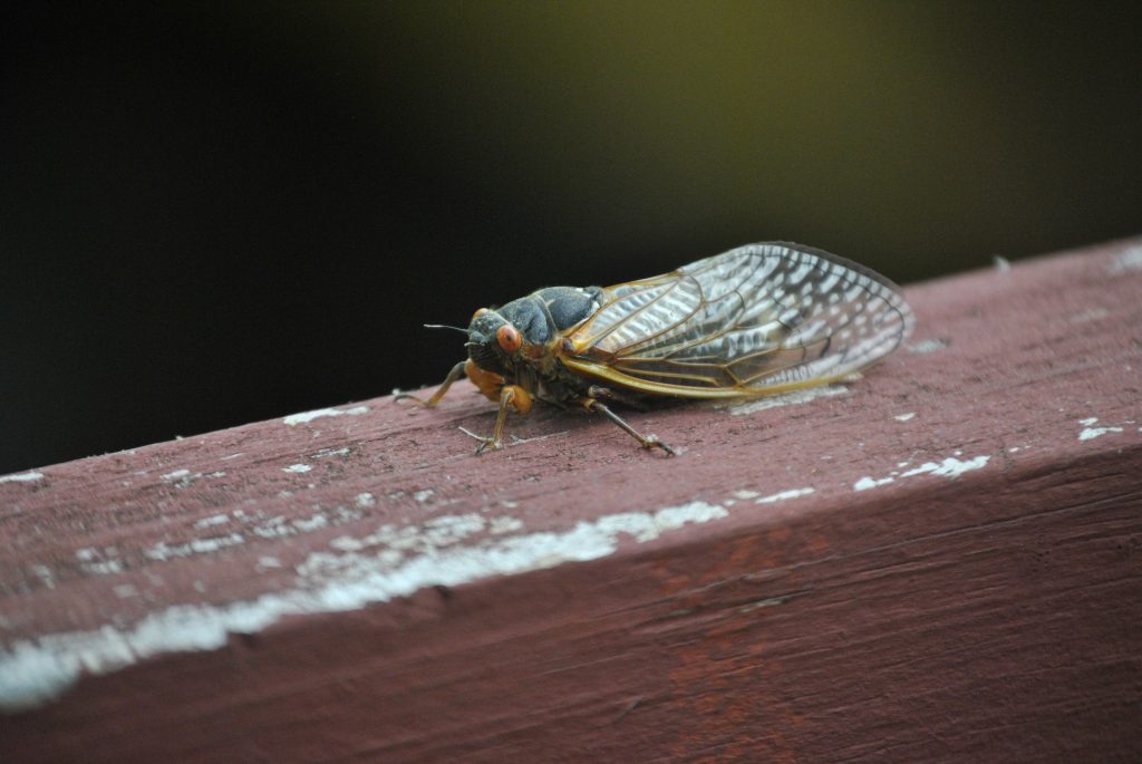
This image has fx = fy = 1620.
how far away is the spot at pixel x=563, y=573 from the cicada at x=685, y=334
40 mm
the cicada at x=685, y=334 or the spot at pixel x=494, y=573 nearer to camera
The spot at pixel x=494, y=573
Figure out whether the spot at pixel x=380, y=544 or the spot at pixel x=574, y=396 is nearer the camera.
The spot at pixel x=380, y=544
